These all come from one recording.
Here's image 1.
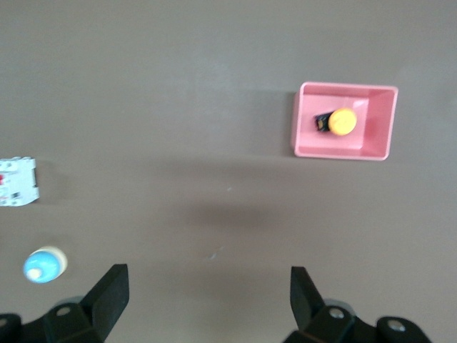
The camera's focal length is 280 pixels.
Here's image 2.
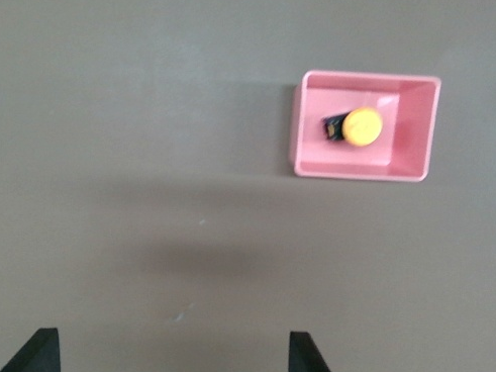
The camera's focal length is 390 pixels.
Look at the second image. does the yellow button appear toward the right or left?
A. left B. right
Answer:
B
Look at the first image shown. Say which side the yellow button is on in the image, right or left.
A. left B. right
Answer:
B
